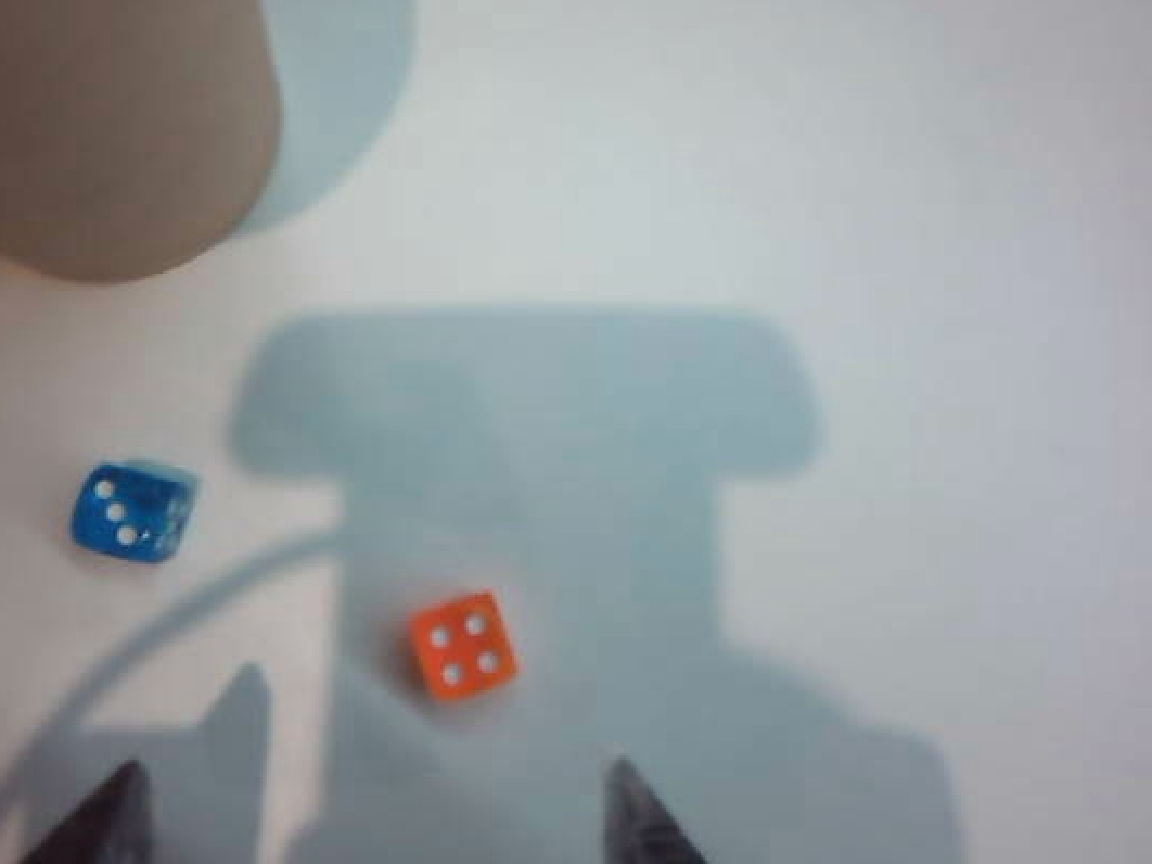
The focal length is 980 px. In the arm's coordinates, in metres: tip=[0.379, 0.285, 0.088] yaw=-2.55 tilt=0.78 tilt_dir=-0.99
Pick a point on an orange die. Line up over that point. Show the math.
Orange die: at (463, 648)
Where the gripper would land: (408, 711)
Gap right in the image ≈ 0.008 m
Gap up in the image ≈ 0.009 m
Image right, in the arm's axes = (cos(yaw), sin(yaw)) = (cos(-2.55), sin(-2.55)) = (-0.830, -0.558)
Image up, in the arm's axes = (-sin(yaw), cos(yaw)) = (0.558, -0.830)
Move = gap right * image right + gap up * image up = 0.008 * (-0.830, -0.558) + 0.009 * (0.558, -0.830) = (-0.002, -0.012) m
Target = tip + move = (0.379, 0.285) + (-0.002, -0.012) = (0.377, 0.273) m
Length of the move = sqrt((-0.002)^2 + (-0.012)^2) = 0.012 m
Lined up to begin with (within 0.02 m)? 0.012 < 0.02, so yes
